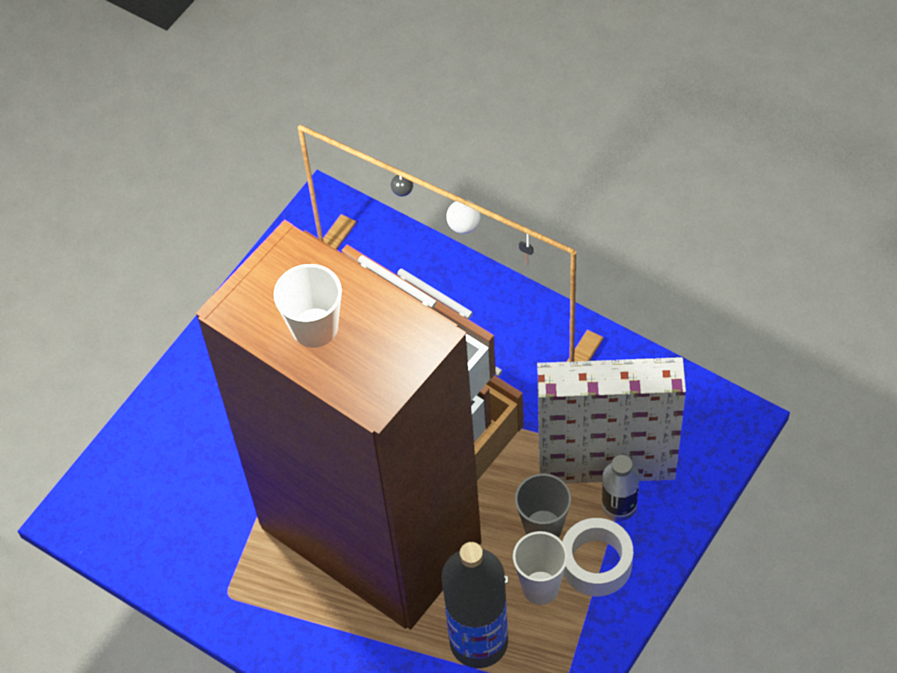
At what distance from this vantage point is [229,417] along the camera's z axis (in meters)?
2.66

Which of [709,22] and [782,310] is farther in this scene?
[709,22]

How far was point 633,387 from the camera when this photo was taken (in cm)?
275.0

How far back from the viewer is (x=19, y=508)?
3893mm

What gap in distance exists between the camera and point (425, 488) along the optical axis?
2.59 meters

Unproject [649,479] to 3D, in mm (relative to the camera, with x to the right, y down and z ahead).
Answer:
(313, 223, 2978)

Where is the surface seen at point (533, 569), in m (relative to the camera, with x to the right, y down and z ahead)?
(0.128, 0.353, 2.896)

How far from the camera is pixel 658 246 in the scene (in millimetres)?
4153

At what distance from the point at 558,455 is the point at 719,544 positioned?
3.208 feet

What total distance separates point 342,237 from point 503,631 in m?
0.80

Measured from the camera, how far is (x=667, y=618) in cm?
370.2

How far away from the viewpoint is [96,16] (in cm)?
457.2

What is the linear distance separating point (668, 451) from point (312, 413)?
2.276 feet

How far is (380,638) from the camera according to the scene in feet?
9.40

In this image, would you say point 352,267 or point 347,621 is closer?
point 352,267

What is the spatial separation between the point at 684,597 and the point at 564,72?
1.33 m

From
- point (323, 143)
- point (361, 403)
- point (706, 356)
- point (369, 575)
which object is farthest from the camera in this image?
point (323, 143)

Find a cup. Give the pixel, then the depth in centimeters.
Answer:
[309, 303], 242.8 centimeters
